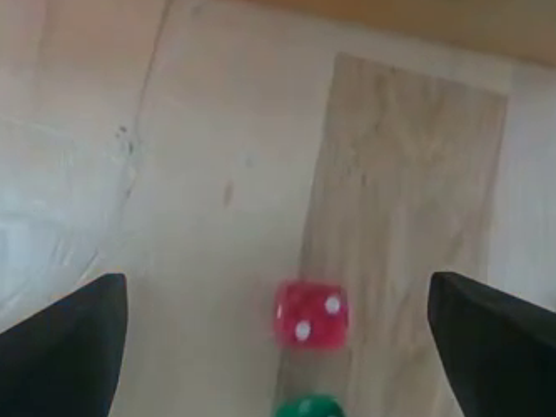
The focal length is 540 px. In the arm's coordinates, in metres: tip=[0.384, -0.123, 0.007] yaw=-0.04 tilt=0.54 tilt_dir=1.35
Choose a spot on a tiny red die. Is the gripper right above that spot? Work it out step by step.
Tiny red die: pixel (309, 301)
Spot straight below the gripper: (283, 291)
Gap right in the image: about 0.005 m
Gap up in the image: about -0.002 m
Image right, in the arm's axes = (cos(yaw), sin(yaw)) = (cos(-0.04), sin(-0.04)) = (0.999, -0.040)
Image up, in the arm's axes = (-sin(yaw), cos(yaw)) = (0.040, 0.999)
Move = gap right * image right + gap up * image up = 0.005 * (0.999, -0.040) + (-0.002) * (0.040, 0.999) = (0.005, -0.002) m
New position = tip + move = (0.384, -0.123) + (0.005, -0.002) = (0.389, -0.125) m
Distance to move = sqrt(0.005^2 + (-0.002)^2) = 0.005 m
Lined up (within 0.02 m)? 0.005 < 0.02, so yes
